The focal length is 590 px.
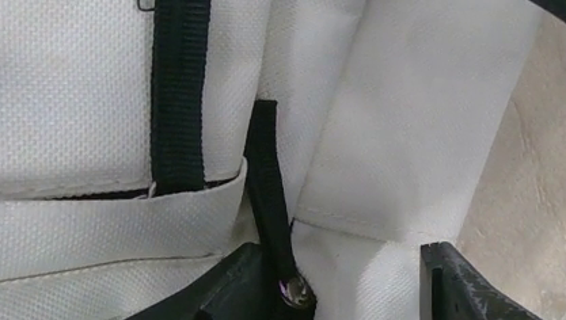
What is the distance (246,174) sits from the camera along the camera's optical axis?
5.29 inches

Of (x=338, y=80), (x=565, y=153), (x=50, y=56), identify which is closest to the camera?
(x=50, y=56)

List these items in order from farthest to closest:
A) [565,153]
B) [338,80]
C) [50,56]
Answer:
1. [565,153]
2. [338,80]
3. [50,56]

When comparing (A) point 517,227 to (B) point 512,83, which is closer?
(B) point 512,83

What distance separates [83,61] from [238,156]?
36mm

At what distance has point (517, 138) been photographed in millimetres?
190

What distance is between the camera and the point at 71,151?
11.1cm

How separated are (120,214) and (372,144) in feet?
0.208

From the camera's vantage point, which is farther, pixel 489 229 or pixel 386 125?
pixel 489 229

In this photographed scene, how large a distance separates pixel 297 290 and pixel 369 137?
0.141 ft

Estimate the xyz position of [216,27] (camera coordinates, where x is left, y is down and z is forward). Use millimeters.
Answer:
(12, -25, 115)

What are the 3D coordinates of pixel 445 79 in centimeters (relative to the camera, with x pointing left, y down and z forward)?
(-4.3, -2.1, 14.8)

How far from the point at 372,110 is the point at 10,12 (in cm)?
8.0

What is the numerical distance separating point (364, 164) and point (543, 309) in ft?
0.351

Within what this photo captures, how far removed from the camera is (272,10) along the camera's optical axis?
127 millimetres

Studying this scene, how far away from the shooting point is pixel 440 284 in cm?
11.5

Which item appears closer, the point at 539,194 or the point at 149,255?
the point at 149,255

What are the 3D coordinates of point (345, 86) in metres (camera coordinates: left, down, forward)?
(-0.016, -0.018, 0.143)

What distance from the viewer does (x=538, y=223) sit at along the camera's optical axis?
196mm

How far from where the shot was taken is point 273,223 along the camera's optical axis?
0.141 m

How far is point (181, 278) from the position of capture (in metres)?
0.130

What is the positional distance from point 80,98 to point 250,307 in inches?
2.08

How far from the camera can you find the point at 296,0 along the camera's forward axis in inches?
5.03
